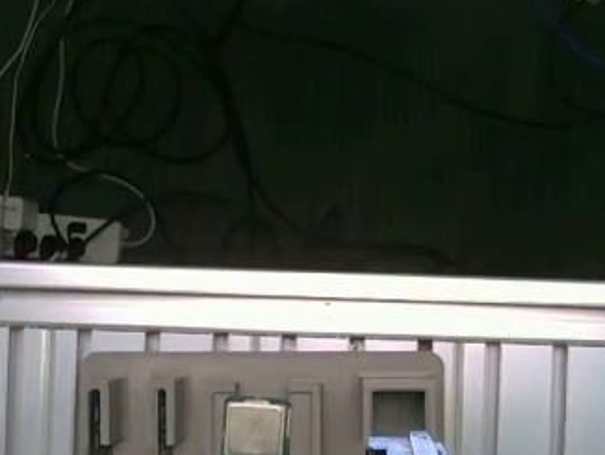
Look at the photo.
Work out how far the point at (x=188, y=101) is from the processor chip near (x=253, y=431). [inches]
Looks like 38.1 inches.
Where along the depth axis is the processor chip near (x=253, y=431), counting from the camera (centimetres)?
That's 39.9 centimetres.
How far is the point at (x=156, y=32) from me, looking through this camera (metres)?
The point at (x=156, y=32) sits about 1.315 metres away.
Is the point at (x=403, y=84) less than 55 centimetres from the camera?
no
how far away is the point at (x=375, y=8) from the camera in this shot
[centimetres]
The point at (x=375, y=8) sits about 127.3 centimetres away.
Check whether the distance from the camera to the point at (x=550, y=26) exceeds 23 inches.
yes
